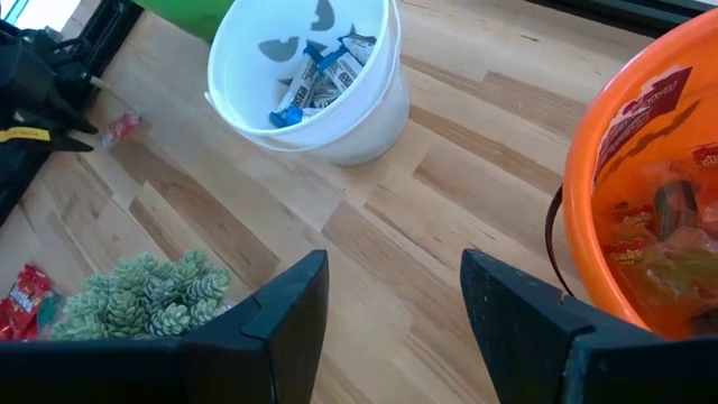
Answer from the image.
- If a strip of tape covers one side edge of the picture far enough to hide the orange cup seen at <650, 178> but not the white cup seen at <309, 73>, which edge is it on: left or right?
- right
- If you traced a finger across the picture starting from its left side, would it hit the orange cup seen at <650, 178> after the white cup seen at <309, 73>?
- yes
- Is it false that the orange cup seen at <650, 178> is closer to the camera than the white cup seen at <309, 73>?
- no
- Which would a tape measure from the camera show a smaller reading for, the white cup seen at <309, 73> or the orange cup seen at <650, 178>?
- the orange cup
